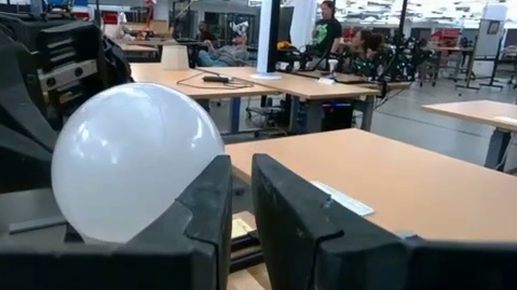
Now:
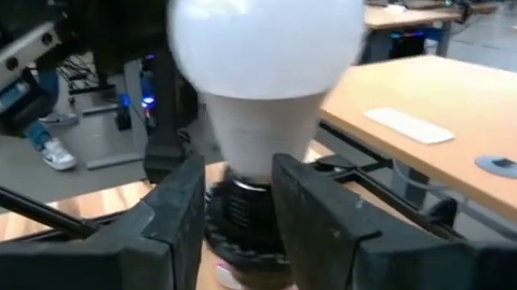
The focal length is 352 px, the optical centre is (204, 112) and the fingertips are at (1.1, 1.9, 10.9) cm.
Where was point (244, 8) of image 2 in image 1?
[117, 159]
